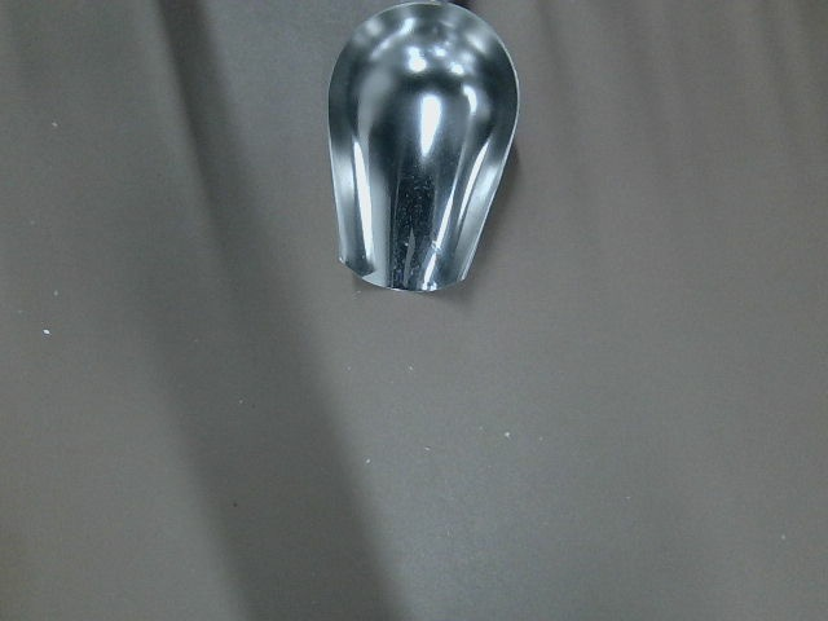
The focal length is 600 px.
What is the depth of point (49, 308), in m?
0.343
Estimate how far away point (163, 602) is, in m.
0.355
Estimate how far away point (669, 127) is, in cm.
33.2
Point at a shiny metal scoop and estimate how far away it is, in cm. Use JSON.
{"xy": [423, 161], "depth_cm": 31.2}
